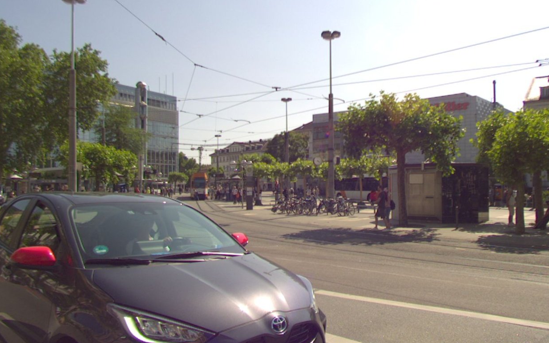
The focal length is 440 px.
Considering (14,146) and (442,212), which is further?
(14,146)

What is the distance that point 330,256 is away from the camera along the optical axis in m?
12.2

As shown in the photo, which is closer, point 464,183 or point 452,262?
point 452,262

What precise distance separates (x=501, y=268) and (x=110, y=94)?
149ft

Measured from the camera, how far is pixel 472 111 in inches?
2587

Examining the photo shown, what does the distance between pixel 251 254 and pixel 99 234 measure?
25.0ft

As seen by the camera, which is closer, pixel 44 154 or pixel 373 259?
pixel 373 259

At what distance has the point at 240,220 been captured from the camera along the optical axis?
28724 millimetres

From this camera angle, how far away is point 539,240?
1484cm

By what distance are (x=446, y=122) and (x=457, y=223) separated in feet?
13.6

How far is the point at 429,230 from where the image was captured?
19.1m

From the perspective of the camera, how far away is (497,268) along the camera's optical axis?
33.1 ft

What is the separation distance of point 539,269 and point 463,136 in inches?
351

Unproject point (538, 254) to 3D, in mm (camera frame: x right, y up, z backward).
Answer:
(7737, -2342, -12520)

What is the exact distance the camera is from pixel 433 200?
66.0 ft

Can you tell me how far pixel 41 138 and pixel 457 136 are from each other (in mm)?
52037

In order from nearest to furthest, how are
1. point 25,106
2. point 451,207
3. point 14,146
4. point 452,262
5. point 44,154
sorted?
point 452,262 < point 451,207 < point 14,146 < point 25,106 < point 44,154

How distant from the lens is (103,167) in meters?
34.1

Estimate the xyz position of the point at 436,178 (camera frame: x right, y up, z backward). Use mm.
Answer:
(7525, -295, -20140)

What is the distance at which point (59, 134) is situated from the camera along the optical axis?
159 feet

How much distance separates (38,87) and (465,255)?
4141 centimetres

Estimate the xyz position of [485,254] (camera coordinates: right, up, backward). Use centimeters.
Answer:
(615, -234, -1255)

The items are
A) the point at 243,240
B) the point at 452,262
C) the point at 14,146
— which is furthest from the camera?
the point at 14,146
